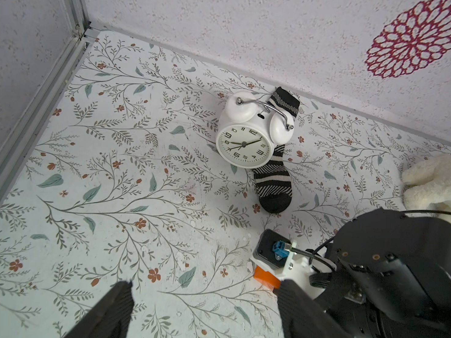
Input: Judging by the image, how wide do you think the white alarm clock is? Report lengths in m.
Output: About 0.102 m, judging by the image.
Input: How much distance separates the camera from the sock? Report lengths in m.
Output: Around 0.406 m.
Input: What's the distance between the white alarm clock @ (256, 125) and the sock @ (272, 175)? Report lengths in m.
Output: About 0.133 m, straight-line.
